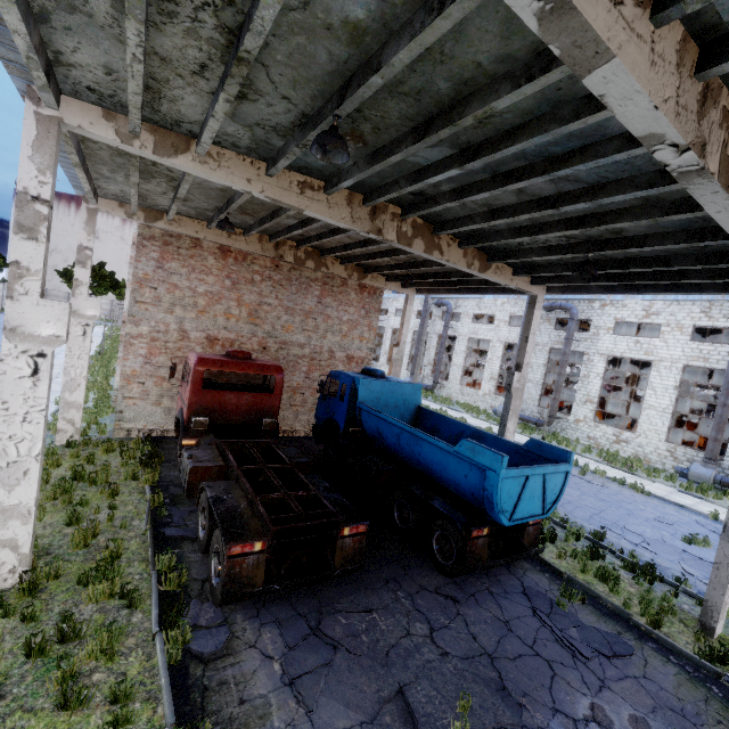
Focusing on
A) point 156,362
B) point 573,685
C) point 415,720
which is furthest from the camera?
point 156,362

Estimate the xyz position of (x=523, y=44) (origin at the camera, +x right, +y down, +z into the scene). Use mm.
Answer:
(1596, -3208, 3660)

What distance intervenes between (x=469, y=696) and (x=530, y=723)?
3.32 ft

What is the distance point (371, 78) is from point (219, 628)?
321 inches

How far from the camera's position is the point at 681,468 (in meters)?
22.0

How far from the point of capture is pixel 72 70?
493 cm

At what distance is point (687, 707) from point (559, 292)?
1036 centimetres

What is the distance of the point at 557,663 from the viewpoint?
6.57 m

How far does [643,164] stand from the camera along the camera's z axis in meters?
5.50

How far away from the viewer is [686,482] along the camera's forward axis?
843 inches

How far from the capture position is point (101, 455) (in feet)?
38.2

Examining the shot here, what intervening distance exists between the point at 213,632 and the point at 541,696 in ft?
17.7

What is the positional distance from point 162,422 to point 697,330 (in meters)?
45.0

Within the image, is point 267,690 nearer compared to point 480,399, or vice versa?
point 267,690

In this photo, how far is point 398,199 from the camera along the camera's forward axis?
28.3ft

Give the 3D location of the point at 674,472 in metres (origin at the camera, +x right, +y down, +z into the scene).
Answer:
(18.93, 6.57, 22.23)

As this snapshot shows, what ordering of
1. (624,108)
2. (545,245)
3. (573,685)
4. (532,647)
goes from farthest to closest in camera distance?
(545,245)
(532,647)
(573,685)
(624,108)

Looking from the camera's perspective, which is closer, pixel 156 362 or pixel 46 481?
pixel 46 481

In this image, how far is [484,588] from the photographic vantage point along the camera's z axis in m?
8.34

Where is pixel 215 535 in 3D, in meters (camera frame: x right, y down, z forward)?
(-2.78, 3.20, 6.80)

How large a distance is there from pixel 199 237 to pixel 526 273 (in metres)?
11.1

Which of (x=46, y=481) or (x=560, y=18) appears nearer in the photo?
(x=560, y=18)

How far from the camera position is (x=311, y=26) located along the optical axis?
3.73m
